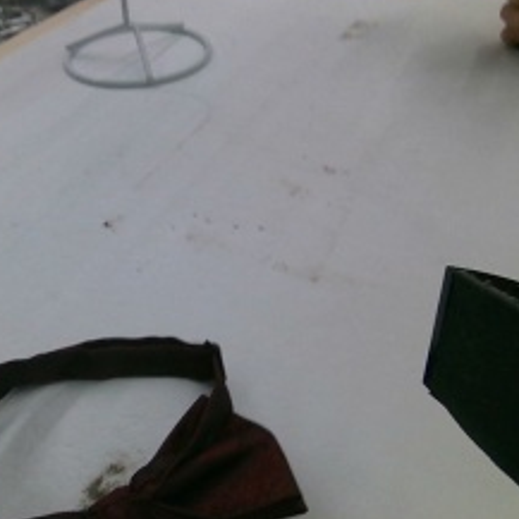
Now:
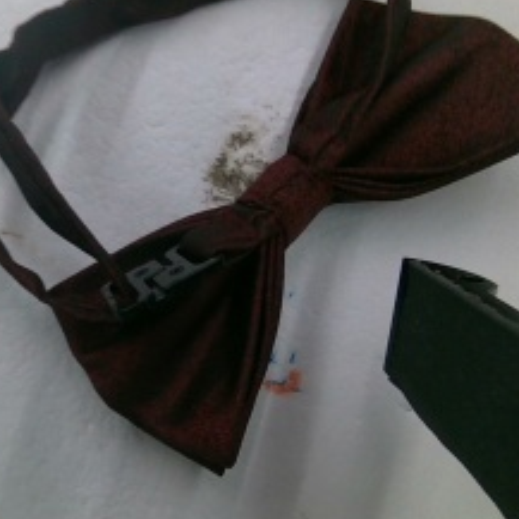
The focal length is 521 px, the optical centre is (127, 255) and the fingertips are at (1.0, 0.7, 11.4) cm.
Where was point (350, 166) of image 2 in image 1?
[163, 502]
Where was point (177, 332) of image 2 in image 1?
out of view
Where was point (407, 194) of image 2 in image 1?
out of view
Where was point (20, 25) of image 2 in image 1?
out of view
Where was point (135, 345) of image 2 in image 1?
out of view
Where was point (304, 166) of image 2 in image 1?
[131, 493]
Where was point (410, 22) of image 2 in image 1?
[229, 419]
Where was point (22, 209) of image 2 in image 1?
out of view
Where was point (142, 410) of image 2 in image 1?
out of view
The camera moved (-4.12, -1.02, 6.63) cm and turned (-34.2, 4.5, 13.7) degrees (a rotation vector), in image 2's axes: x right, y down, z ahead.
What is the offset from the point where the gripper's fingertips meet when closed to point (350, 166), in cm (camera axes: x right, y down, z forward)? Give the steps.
Match in image 1: (163, 502)
Lens distortion: small
Without the rotation = (163, 502) rotated by (34.2, -4.5, -13.7) degrees = (136, 167)
Shift in x = 136 − 350 = -214 px
Pixels from centre = 136 − 127 = 9 px
Depth = (focal length × move right − pixels from centre × move ahead) ÷ shift = (521 × (-4.12) − 9 × 6.63) ÷ (-214) = (-2146.52 − 59.67) ÷ (-214) = -2206.19 ÷ (-214) = 10.3 cm
Right of the camera = (x − centre x) × depth ÷ focal length = (350 − 127) × 10.3 ÷ 521 = 4.4 cm
Down from the camera = (y − centre y) × depth ÷ focal length = (166 − 255) × 10.3 ÷ 521 = -1.8 cm
Offset = (right, down, depth) − fingertips = (4.4, -1.8, 10.3) − (1.0, 0.7, 11.4) = (3.4, -2.5, -1.1) cm
Between the fingers? no
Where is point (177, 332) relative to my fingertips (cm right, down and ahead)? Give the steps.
Match in image 1: out of view, so can't triangulate
Depth ≈ 10.3 cm
Right of the camera = (x − centre x) × depth ÷ focal length = (177 − 127) × 10.3 ÷ 521 = 1.0 cm
Down from the camera = (y − centre y) × depth ÷ focal length = (332 − 255) × 10.3 ÷ 521 = 1.5 cm
Offset = (right, down, depth) − fingertips = (1.0, 1.5, 10.3) − (1.0, 0.7, 11.4) = (0.0, 0.8, -1.1) cm
Between the fingers? yes
